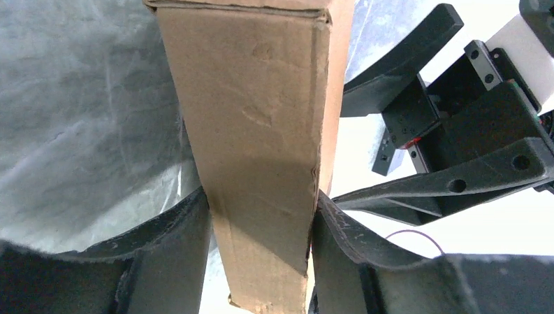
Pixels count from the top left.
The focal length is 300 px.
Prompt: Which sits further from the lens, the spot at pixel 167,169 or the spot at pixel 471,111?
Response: the spot at pixel 471,111

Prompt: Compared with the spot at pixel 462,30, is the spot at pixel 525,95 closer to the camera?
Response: yes

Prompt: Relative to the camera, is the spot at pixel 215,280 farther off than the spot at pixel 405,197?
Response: yes

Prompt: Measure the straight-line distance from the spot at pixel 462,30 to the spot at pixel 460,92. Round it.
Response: 50 cm

